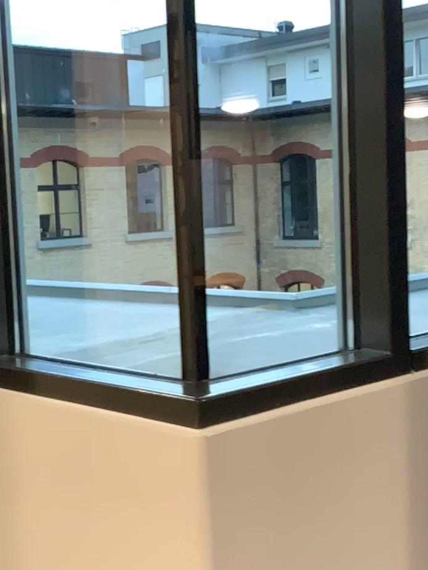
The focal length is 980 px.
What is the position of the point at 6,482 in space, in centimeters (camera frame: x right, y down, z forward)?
(-46, 43, 215)

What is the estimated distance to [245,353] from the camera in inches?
101

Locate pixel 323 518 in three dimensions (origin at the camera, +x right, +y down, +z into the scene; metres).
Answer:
(0.21, 0.45, 1.94)

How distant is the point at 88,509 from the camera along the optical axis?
1951mm

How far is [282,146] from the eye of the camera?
2.20m

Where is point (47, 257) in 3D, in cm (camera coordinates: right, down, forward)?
(-40, -7, 232)

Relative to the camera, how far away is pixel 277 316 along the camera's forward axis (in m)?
2.63

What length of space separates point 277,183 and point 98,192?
44 centimetres

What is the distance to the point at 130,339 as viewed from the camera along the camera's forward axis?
7.13 feet

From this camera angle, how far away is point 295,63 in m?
2.21

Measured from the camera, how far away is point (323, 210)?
2213 mm

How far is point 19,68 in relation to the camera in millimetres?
2331

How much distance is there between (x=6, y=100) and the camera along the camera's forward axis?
2234mm
